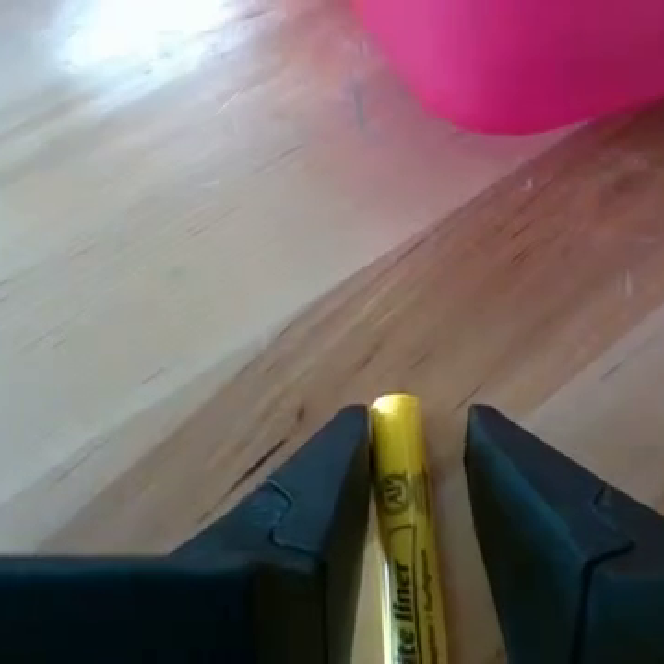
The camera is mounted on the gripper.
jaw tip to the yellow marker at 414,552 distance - 3 centimetres
